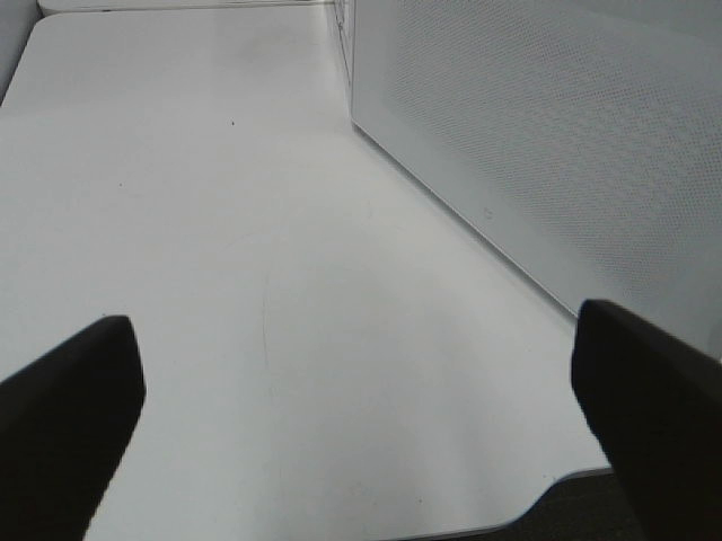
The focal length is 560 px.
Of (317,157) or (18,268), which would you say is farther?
(317,157)

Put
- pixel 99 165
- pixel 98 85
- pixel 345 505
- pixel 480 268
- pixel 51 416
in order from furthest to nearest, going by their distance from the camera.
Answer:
pixel 98 85 → pixel 99 165 → pixel 480 268 → pixel 345 505 → pixel 51 416

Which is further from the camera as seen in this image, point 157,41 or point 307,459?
point 157,41

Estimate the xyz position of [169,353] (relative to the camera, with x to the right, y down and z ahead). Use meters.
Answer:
(-0.131, 0.074, 0.386)

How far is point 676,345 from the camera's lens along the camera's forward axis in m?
0.098

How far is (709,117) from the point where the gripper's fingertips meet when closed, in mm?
237

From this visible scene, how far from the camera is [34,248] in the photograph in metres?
0.444

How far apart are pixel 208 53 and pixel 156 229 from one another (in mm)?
268

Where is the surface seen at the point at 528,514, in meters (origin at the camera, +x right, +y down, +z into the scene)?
(0.100, 0.159, 0.333)

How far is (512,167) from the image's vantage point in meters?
0.387

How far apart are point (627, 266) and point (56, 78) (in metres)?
0.579

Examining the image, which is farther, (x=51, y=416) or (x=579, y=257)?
(x=579, y=257)

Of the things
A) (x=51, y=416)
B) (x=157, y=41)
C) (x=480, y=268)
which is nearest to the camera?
(x=51, y=416)

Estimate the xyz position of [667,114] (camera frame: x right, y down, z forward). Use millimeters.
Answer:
(154, -66, 280)

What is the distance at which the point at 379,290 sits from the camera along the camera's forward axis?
1.393 ft

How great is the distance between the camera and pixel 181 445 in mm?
345

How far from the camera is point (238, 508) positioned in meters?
0.322

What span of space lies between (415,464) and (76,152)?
1.347ft

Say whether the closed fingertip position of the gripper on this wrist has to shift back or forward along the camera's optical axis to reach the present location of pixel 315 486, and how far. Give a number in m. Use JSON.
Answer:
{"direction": "forward", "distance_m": 0.210}

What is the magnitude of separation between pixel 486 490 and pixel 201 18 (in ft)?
2.006

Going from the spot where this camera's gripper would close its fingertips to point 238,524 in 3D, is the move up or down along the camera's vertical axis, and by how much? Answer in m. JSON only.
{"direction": "down", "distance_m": 0.126}

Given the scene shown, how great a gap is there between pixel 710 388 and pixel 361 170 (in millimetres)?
440

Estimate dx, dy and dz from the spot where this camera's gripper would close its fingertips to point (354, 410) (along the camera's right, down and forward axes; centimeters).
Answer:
(-0.3, 7.5, 24.1)

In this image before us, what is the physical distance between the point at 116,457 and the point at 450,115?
1.171ft

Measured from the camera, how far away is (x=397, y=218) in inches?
18.64

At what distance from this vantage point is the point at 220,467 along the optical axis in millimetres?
337

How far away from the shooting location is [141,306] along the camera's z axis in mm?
411
